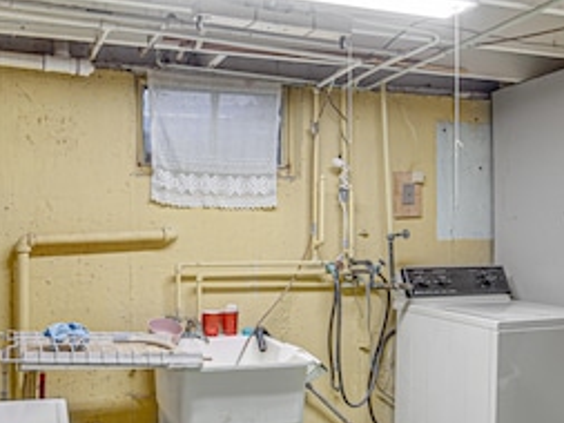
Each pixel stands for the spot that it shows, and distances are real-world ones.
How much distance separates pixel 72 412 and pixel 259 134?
177 cm

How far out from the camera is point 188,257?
3212mm

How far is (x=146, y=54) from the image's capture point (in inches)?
124

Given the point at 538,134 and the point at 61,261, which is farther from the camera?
the point at 538,134

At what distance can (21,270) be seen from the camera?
277 cm

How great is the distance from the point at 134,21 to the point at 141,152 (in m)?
0.71

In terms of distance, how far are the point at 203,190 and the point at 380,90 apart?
122 cm

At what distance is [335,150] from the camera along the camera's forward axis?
3.63 metres

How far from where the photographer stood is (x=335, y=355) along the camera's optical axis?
11.5ft

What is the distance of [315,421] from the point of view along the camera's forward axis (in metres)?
3.43

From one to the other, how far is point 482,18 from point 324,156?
1.03m

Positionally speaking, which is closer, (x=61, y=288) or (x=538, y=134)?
(x=61, y=288)

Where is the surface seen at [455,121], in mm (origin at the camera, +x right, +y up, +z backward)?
(969, 492, -3832)

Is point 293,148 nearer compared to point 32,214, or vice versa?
point 32,214

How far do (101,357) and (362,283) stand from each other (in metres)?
1.76

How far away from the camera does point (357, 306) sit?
3603 millimetres

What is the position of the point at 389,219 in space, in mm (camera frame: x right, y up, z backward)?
(592, -68, -3708)

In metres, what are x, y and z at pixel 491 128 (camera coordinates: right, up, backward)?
(1.25, 0.48, -4.12)

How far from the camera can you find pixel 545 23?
122 inches

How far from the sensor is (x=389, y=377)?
363cm

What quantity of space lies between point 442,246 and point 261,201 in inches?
47.7
